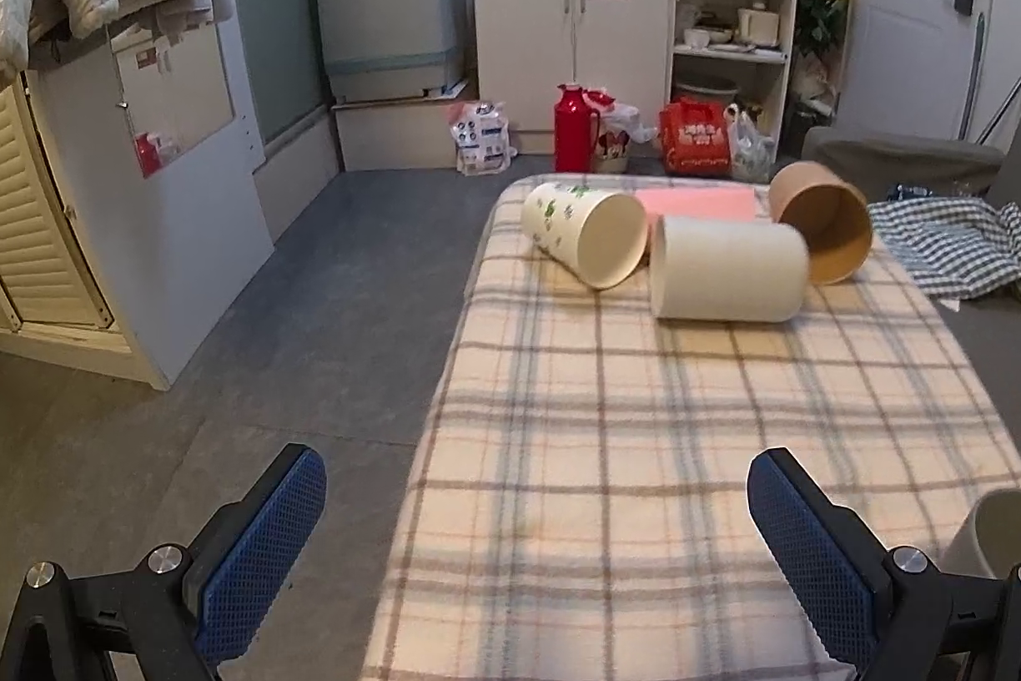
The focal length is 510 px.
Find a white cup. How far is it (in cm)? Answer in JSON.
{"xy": [593, 232], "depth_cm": 35.1}
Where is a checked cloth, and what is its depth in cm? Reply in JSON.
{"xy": [593, 635], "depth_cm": 18.5}
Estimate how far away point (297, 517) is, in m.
0.091
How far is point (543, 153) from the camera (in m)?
1.923
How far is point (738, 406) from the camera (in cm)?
28.5
